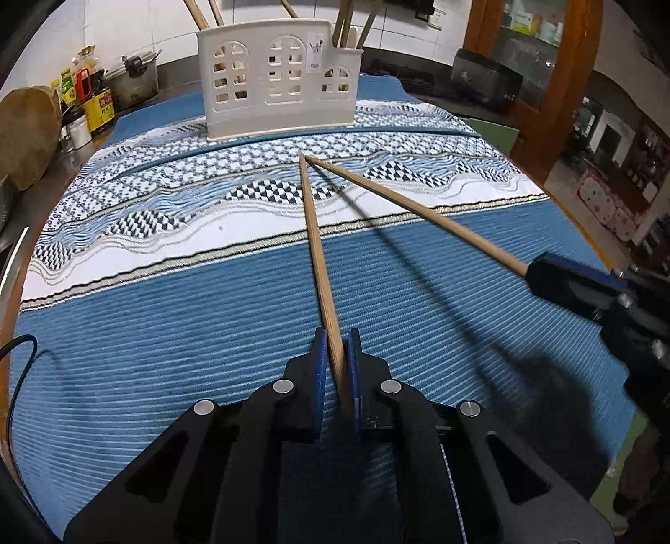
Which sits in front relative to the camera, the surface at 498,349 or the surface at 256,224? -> That's the surface at 498,349.
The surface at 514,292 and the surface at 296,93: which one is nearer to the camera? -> The surface at 514,292 is closest.
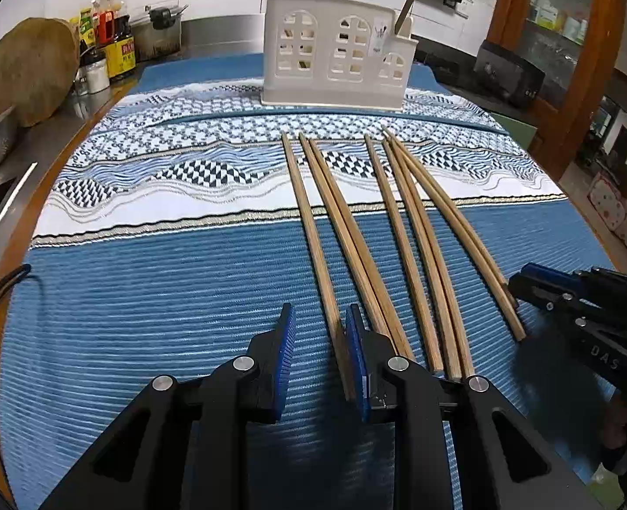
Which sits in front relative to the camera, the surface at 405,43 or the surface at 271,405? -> That's the surface at 271,405.
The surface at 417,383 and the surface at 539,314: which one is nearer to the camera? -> The surface at 417,383 is closest.
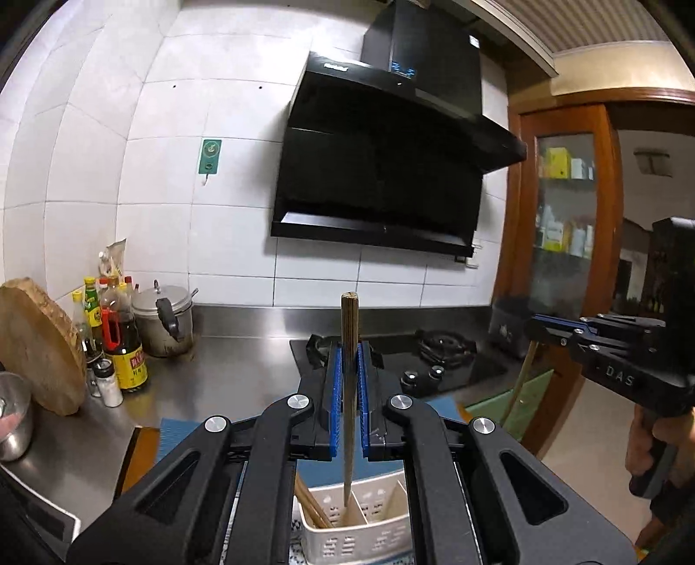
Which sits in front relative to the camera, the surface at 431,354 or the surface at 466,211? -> That's the surface at 431,354.
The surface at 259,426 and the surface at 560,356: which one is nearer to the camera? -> The surface at 259,426 is closest.
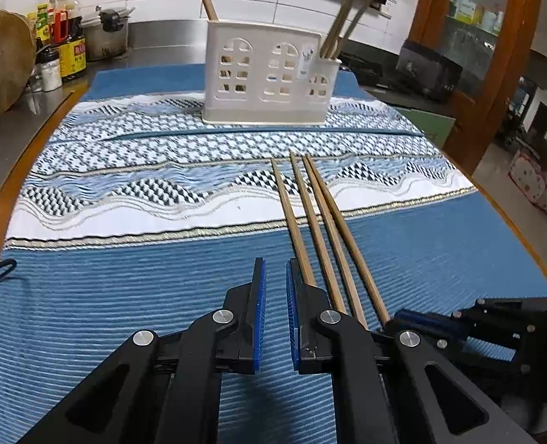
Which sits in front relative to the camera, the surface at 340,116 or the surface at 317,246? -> That's the surface at 317,246.
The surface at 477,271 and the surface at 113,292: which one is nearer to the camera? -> The surface at 113,292 is closest.
